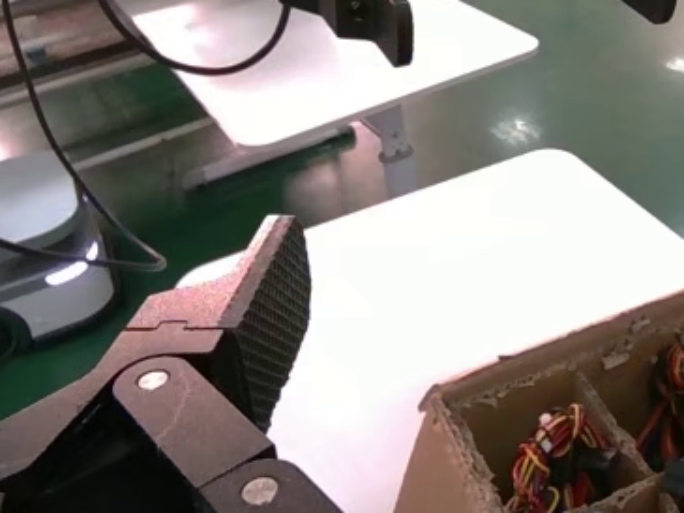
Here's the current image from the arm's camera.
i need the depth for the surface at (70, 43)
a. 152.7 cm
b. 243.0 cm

b. 243.0 cm

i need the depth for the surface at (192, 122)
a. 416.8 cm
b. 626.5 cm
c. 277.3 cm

c. 277.3 cm

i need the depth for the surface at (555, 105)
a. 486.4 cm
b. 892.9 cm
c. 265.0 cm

c. 265.0 cm

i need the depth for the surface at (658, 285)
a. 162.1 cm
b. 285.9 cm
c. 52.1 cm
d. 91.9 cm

d. 91.9 cm

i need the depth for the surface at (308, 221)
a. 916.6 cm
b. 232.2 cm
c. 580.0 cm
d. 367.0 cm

b. 232.2 cm

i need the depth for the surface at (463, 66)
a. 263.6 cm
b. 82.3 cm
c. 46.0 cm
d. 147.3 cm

d. 147.3 cm

